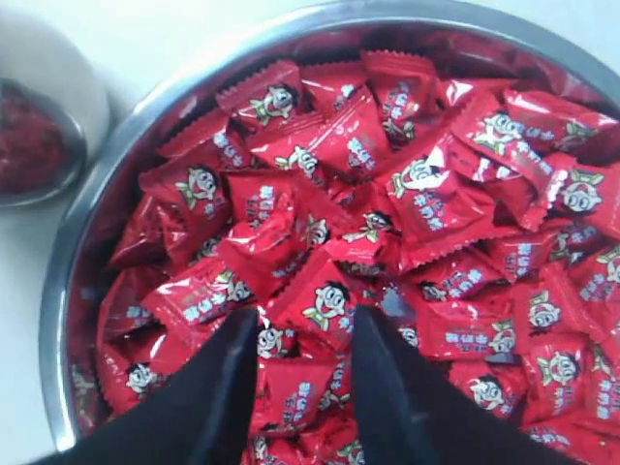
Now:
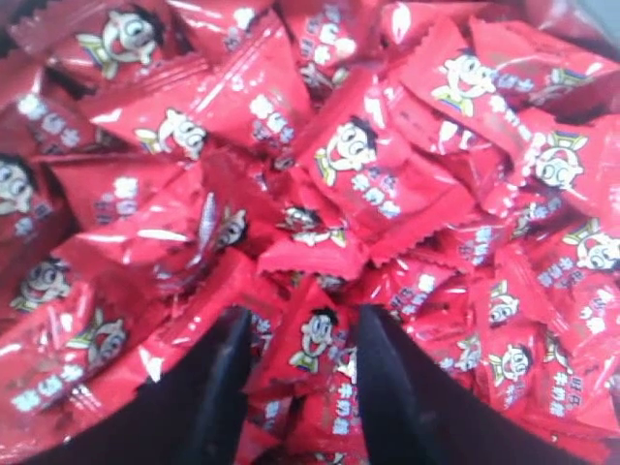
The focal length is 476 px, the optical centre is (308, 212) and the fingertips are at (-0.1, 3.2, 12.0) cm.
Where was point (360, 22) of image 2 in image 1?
[422, 92]
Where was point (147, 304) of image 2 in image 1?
[264, 279]
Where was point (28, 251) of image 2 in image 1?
[208, 225]
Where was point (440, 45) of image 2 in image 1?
[480, 107]
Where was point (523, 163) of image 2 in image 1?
[547, 191]
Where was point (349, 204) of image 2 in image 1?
[407, 215]
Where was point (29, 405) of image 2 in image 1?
[193, 317]
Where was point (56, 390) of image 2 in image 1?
[208, 309]
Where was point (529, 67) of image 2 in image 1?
[549, 122]
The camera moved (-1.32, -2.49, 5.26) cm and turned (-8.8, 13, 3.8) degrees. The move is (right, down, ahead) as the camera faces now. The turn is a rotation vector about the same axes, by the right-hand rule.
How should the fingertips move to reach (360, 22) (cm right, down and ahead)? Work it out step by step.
In image 1: (422, 92)
Lens distortion: small
Without the rotation = (422, 92) rotated by (8.8, -13, -3.8) degrees = (304, 11)
Parallax in x = 304 - 360 = -56 px
Pixels from centre = 304 - 308 = -4 px
Depth = (focal length · move right - pixels from centre · move ahead) / parallax = (476 · (-1.32) - (-4) · 5.26) / (-56) = (-628.32 - (-21.04)) / (-56) = -607.28 / (-56) = 10.8 cm
Right of the camera = (x - centre x) · depth / focal length = (360 - 308) · 10.8 / 476 = 1.2 cm
Down from the camera = (y - centre y) · depth / focal length = (22 - 212) · 10.8 / 476 = -4.3 cm
Offset = (right, down, depth) - fingertips = (1.2, -4.3, 10.8) - (-0.1, 3.2, 12.0) = (1.3, -7.5, -1.2) cm
Between the fingers? no
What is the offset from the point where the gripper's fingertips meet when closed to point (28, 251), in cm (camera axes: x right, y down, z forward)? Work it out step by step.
In image 1: (208, 225)
Lens distortion: small
Without the rotation = (208, 225) rotated by (8.8, -13, -3.8) degrees = (85, 160)
Parallax in y = 160 - 251 = -91 px
Pixels from centre = 160 - 212 = -52 px
Depth = (focal length · move down - pixels from centre · move ahead) / parallax = (476 · (-2.49) - (-52) · 5.26) / (-91) = (-1185.24 - (-273.52)) / (-91) = -911.72 / (-91) = 10.0 cm
Right of the camera = (x - centre x) · depth / focal length = (28 - 308) · 10.0 / 476 = -5.9 cm
Down from the camera = (y - centre y) · depth / focal length = (251 - 212) · 10.0 / 476 = 0.8 cm
Offset = (right, down, depth) - fingertips = (-5.9, 0.8, 10.0) - (-0.1, 3.2, 12.0) = (-5.8, -2.4, -2.0) cm
Between the fingers? no
